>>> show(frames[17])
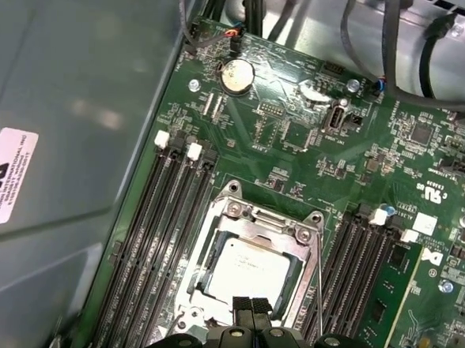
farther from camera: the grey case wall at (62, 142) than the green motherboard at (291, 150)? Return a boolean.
false
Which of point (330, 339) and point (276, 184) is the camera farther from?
point (276, 184)
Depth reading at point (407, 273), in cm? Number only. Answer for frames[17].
16.9
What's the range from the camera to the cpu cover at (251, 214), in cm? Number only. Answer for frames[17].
19.4
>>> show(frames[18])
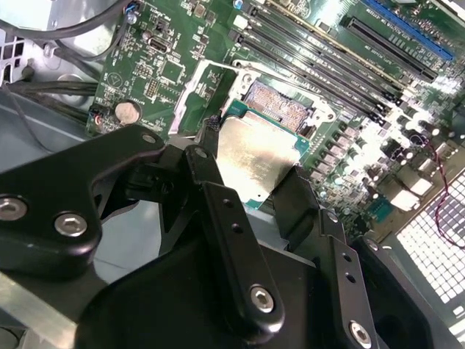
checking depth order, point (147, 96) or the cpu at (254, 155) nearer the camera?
cpu at (254, 155)
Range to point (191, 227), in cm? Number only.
9.4
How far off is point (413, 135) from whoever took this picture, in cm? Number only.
25.7
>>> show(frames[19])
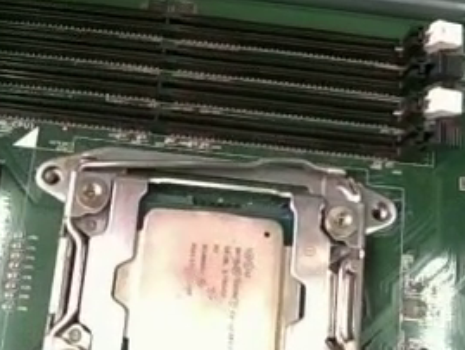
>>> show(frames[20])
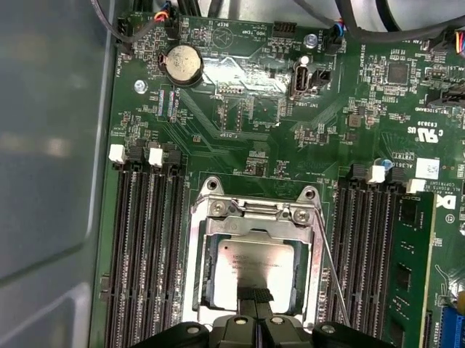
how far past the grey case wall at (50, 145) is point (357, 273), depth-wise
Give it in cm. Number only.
4.1
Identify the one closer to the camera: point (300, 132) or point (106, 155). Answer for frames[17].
point (106, 155)
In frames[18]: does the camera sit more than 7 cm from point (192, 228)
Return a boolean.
true
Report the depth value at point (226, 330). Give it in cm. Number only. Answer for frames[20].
9.4
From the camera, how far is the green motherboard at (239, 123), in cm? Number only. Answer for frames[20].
16.4
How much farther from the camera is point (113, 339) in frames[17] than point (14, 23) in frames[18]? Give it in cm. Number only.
4.9
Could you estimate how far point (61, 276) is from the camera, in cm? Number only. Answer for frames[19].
18.1
